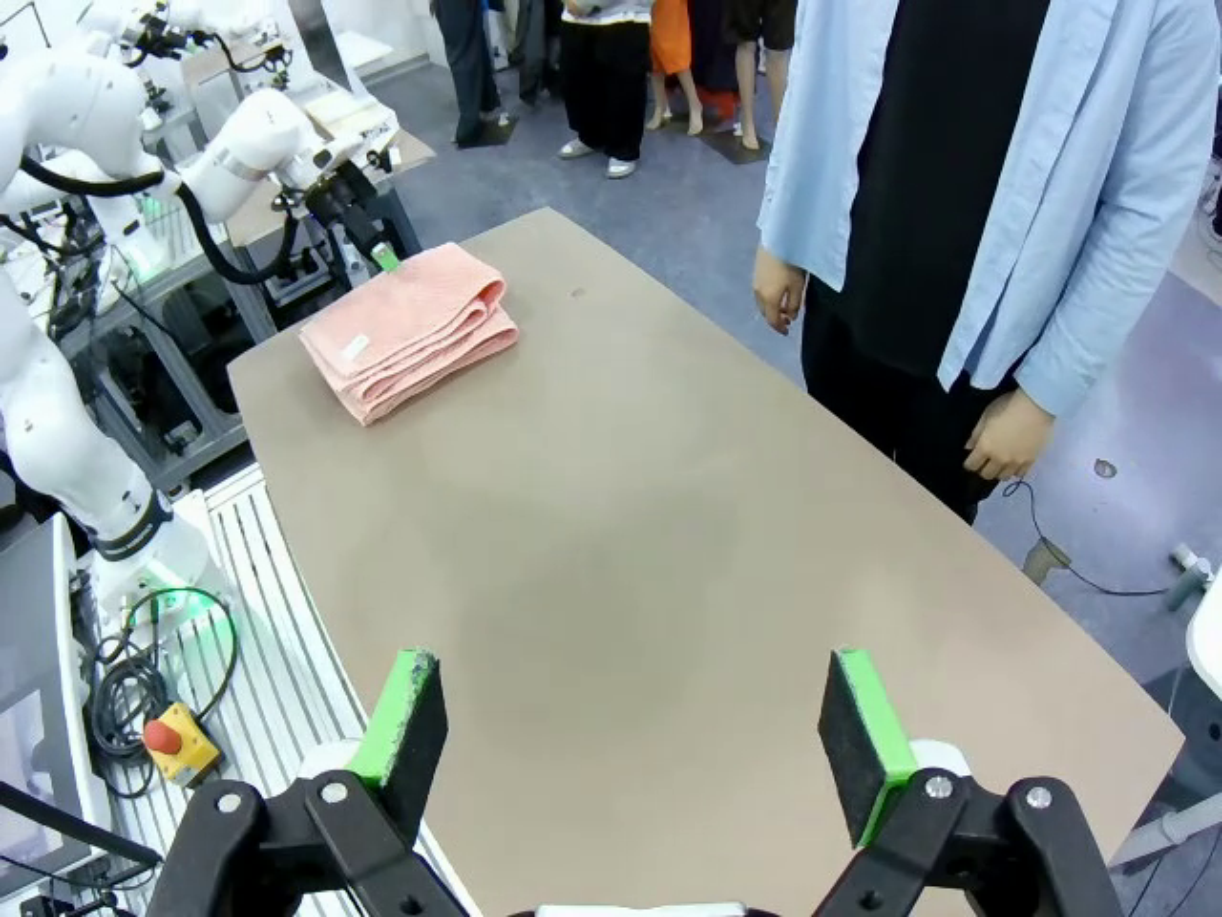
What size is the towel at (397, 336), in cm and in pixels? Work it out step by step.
Physical span ~ 27.0 cm
Edges: (323, 378), (502, 278)
Apparent span = sqrt((502 - 323)**2 + (378 - 278)**2) = 205 px
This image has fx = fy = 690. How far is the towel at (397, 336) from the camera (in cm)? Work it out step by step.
Depth = focal length * physical span / apparent span = 690 * 27.0 / 205 = 90.9 cm
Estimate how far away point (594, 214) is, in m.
2.781
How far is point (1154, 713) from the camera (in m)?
0.493
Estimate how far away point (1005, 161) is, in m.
0.505
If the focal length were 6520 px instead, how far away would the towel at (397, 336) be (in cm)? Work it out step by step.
Depth = focal length * physical span / apparent span = 6520 * 27.0 / 205 = 858.7 cm
